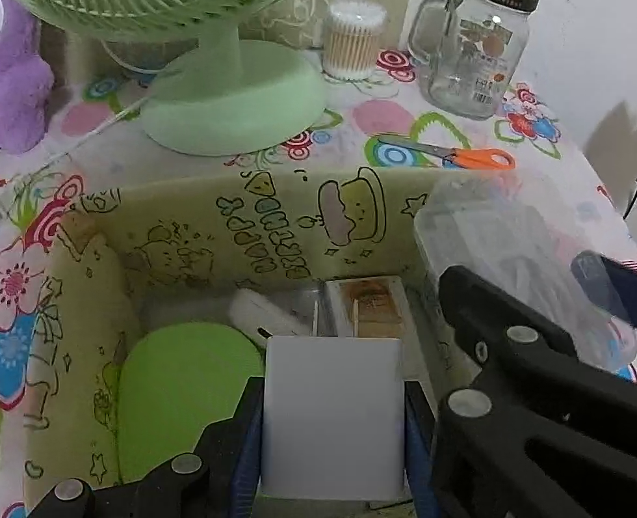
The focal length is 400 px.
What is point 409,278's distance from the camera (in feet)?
0.75

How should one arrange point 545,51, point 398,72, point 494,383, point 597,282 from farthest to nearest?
point 545,51
point 398,72
point 597,282
point 494,383

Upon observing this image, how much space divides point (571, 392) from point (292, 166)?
0.27 meters

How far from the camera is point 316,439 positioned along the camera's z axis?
94 millimetres

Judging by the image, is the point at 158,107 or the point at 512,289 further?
the point at 158,107

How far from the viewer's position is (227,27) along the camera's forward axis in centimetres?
21.5

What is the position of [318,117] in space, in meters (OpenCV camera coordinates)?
(0.000, -0.126, 0.341)

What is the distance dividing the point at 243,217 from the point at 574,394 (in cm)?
14.8

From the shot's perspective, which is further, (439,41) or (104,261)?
(439,41)

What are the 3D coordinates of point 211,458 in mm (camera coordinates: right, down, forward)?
(-23, 41, 74)

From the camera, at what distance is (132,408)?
0.525ft

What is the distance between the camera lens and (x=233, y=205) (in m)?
0.17

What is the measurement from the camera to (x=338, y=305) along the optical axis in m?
0.21

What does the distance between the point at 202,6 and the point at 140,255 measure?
0.14m

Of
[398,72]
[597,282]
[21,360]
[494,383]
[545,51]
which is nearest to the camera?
[494,383]

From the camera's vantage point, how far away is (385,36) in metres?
0.42

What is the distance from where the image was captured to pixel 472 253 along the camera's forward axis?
13.0cm

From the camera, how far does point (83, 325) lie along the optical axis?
0.488 feet

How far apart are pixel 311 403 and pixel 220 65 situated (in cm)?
29.9

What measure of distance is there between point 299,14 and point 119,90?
210 millimetres

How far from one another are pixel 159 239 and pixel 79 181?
176 millimetres

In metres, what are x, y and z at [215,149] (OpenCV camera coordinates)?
(-0.083, -0.089, 0.308)

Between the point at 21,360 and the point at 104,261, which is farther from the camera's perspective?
the point at 21,360
